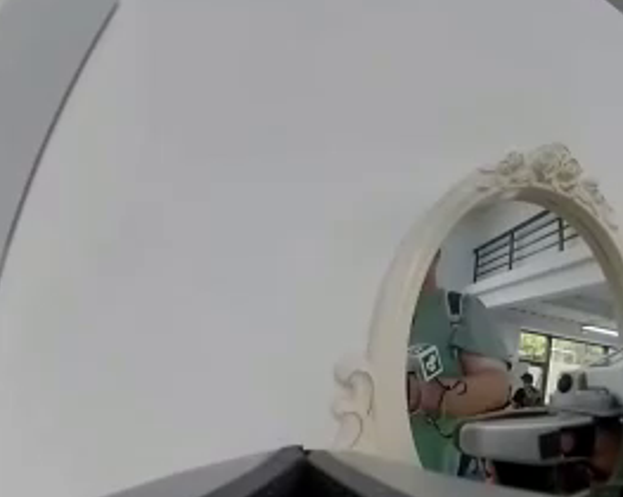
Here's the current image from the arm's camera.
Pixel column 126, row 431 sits 50.0 centimeters from the camera.
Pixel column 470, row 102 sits 67.3 centimeters from the camera.
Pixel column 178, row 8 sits 74.4 centimeters from the camera.
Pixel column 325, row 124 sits 65.3 centimeters from the camera.
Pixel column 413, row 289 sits 53.8 centimeters from the camera.
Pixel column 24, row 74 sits 53.7 centimeters from the camera.
